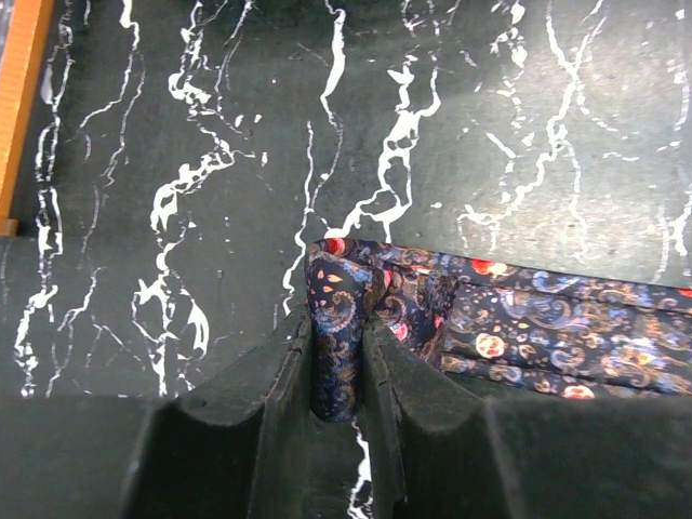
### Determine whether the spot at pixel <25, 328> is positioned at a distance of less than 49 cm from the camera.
Yep

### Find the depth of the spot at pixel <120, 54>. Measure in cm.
About 29.0 cm

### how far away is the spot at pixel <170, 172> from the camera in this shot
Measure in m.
About 0.273 m

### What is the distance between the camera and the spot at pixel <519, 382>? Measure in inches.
About 8.2 in

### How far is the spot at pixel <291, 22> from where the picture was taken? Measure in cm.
About 26.0 cm

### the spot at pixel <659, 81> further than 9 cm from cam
Yep

